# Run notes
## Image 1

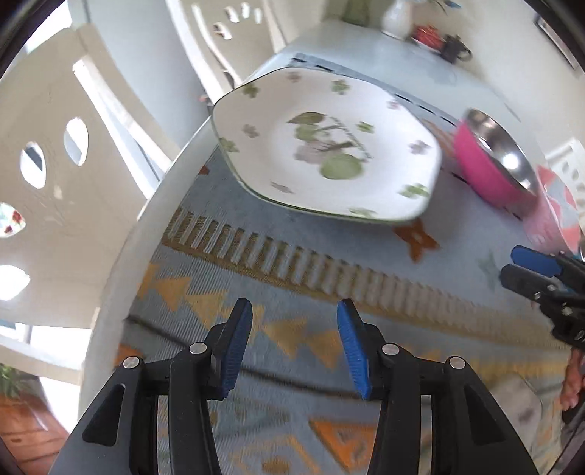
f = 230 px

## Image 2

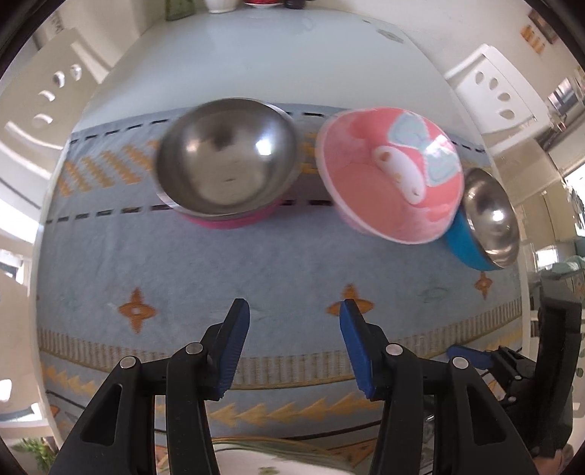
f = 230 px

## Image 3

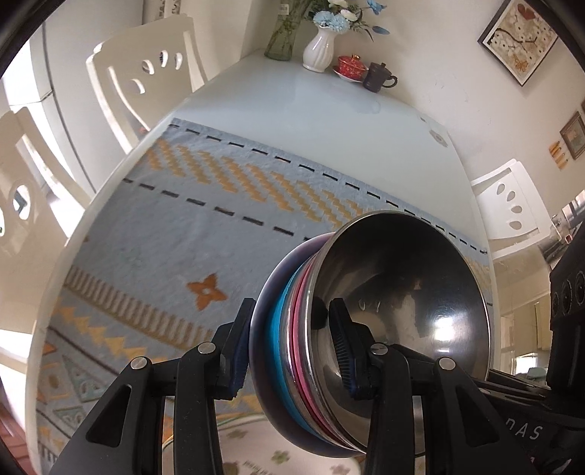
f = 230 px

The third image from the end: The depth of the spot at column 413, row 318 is 0.136m.
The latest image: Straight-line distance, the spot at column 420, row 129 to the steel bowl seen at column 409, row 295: 0.686m.
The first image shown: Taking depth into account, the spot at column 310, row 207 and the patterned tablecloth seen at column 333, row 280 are 0.049m apart.
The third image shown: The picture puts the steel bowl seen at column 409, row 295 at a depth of 0.134m.
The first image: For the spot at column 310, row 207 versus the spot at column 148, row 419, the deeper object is the spot at column 310, row 207.
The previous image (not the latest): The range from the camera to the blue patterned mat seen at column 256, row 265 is 0.197m.
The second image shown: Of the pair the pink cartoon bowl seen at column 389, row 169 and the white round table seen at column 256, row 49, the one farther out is the white round table.
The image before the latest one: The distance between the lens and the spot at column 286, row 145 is 0.174m.
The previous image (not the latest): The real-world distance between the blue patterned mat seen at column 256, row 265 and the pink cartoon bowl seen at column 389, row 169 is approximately 0.171m.
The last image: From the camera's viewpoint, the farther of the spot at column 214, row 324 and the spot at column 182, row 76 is the spot at column 182, row 76.
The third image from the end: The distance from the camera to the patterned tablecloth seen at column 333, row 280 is 0.142m.
